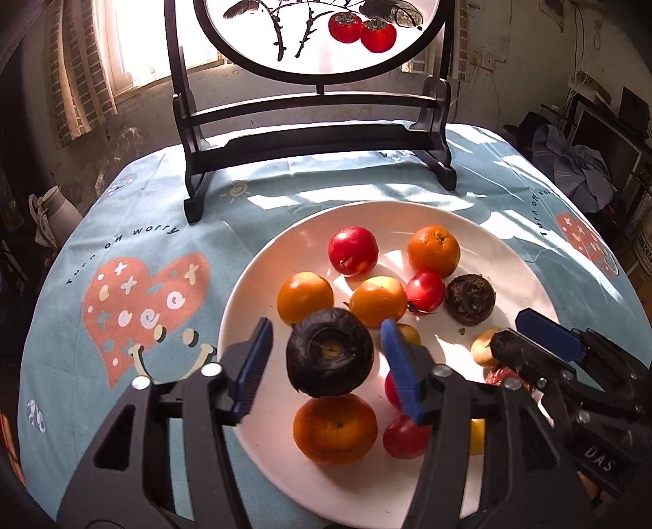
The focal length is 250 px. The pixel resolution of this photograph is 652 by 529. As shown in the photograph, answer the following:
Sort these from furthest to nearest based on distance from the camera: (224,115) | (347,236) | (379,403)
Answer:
(224,115)
(347,236)
(379,403)

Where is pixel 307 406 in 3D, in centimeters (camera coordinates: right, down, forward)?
(-0.9, 7.7, 11.3)

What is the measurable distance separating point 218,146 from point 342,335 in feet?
0.96

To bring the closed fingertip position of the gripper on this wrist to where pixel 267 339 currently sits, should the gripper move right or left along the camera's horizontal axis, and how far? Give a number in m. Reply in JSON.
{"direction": "left", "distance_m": 0.026}

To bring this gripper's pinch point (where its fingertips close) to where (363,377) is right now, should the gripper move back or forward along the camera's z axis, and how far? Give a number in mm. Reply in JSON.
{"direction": "back", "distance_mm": 30}

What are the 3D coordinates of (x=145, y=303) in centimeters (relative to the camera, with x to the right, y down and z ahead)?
(-16.5, 4.2, 18.2)

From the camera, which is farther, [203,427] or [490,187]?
[490,187]

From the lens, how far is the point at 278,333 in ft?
0.55

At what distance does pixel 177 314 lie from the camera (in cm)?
18.0

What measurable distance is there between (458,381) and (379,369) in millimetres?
93

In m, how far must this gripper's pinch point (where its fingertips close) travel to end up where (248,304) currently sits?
0.06

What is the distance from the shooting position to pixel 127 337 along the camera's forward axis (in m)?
0.16

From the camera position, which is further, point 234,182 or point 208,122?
point 234,182

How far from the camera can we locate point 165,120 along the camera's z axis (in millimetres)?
688

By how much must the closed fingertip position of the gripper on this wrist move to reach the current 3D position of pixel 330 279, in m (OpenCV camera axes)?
(0.004, -0.017, 0.071)

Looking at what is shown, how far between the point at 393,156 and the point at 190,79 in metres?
0.79

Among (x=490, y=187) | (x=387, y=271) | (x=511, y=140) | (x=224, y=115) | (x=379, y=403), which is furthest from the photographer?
(x=511, y=140)

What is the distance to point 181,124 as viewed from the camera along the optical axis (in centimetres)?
22.8

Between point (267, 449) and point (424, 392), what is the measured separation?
0.09 metres

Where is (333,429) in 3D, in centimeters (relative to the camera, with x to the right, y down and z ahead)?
(0.4, 8.2, 9.9)

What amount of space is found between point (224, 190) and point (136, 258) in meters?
0.14

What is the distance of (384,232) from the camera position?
0.23m

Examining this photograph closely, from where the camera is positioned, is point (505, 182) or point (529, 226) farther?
point (505, 182)

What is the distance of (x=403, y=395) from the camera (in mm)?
78

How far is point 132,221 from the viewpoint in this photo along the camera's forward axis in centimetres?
26.1

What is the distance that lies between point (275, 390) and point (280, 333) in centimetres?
4.2

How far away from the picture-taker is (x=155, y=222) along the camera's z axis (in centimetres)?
26.0
